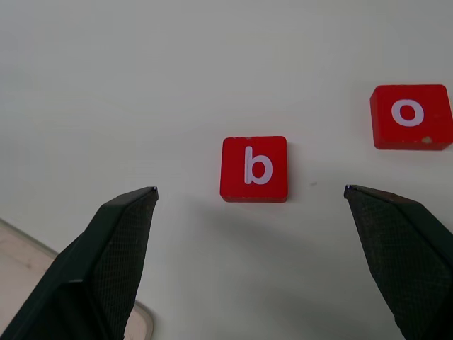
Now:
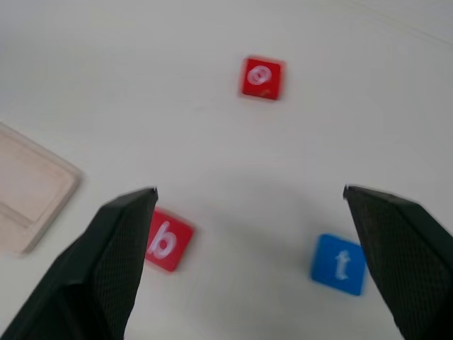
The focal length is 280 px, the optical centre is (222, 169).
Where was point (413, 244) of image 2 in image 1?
on the gripper
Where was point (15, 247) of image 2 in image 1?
out of view
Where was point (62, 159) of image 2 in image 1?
hidden
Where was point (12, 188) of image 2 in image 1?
out of view
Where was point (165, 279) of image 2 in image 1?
out of view
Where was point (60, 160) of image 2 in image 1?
hidden
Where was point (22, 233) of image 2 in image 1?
out of view
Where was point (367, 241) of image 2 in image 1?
on the gripper
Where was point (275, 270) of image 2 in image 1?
out of view
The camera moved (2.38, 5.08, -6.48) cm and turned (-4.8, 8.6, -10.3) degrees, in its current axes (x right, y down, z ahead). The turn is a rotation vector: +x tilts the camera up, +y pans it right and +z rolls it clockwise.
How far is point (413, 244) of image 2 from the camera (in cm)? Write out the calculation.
Match in image 1: it moves with the camera, so can't triangulate
Depth by eye ≈ 6.8 cm
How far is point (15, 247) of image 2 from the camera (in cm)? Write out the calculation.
Match in image 1: out of view, so can't triangulate
Depth by eye ≈ 17.2 cm
